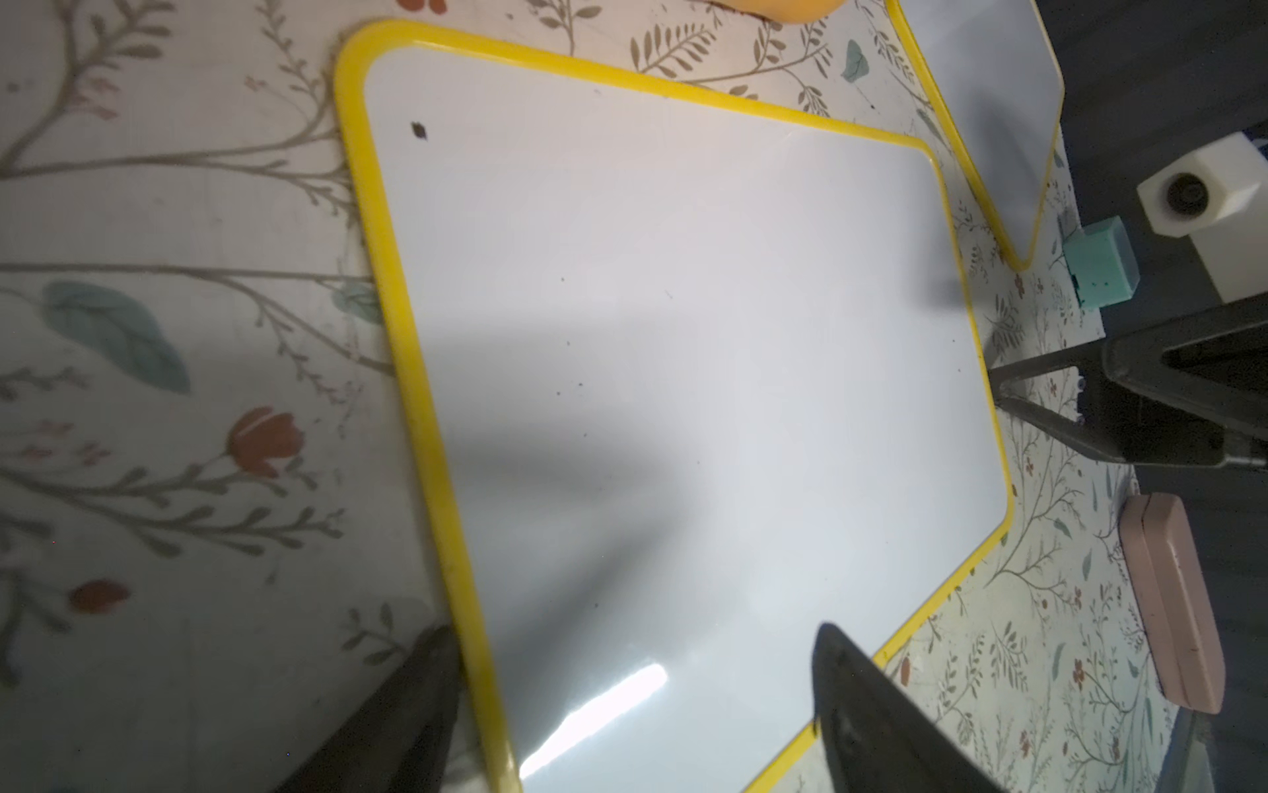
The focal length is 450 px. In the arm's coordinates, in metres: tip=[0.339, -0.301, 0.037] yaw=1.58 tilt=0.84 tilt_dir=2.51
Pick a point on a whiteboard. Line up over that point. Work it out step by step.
Whiteboard: pixel (671, 276)
Going straight down, the gripper lands at: (582, 619)
Offset right in the picture ≈ 0.029 m
Offset up in the picture ≈ 0.094 m
Picture right, in the arm's axes = (cos(yaw), sin(yaw)) = (cos(1.58), sin(1.58)) = (-0.009, 1.000)
Picture up, in the arm's axes = (-sin(yaw), cos(yaw)) = (-1.000, -0.009)
Move = offset right * picture right + offset up * picture up = 0.029 * (-0.009, 1.000) + 0.094 * (-1.000, -0.009) = (-0.094, 0.028) m
Target = tip + move = (0.339, -0.301) + (-0.094, 0.028) = (0.245, -0.273) m
Length of the move = sqrt((-0.094)^2 + 0.028^2) = 0.098 m
Lined up before the move (within 0.02 m)? 0.098 >= 0.02, so no
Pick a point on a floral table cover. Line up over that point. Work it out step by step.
Floral table cover: pixel (222, 582)
Going straight down, the gripper lands at: (582, 619)
Offset right in the picture ≈ -0.072 m
Offset up in the picture ≈ 0.018 m
Picture right, in the arm's axes = (cos(yaw), sin(yaw)) = (cos(1.58), sin(1.58)) = (-0.009, 1.000)
Picture up, in the arm's axes = (-sin(yaw), cos(yaw)) = (-1.000, -0.009)
Move = offset right * picture right + offset up * picture up = -0.072 * (-0.009, 1.000) + 0.018 * (-1.000, -0.009) = (-0.017, -0.072) m
Target = tip + move = (0.339, -0.301) + (-0.017, -0.072) = (0.322, -0.373) m
Length of the move = sqrt((-0.017)^2 + (-0.072)^2) = 0.074 m
Lined up before the move (within 0.02 m)? 0.074 >= 0.02, so no
